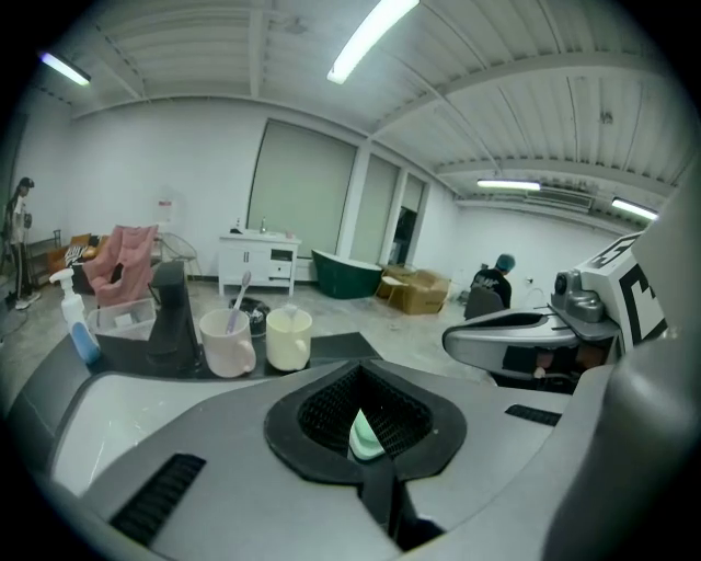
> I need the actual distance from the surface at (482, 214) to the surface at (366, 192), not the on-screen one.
About 3.16 m
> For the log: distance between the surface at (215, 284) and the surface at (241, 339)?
About 2.60 m
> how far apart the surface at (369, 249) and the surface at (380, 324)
About 1.79 m
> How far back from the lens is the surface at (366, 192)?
About 2.95 m
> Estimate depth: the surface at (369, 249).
About 3.40 m
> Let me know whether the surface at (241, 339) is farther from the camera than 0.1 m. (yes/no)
Yes
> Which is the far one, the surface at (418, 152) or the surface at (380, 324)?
The surface at (418, 152)
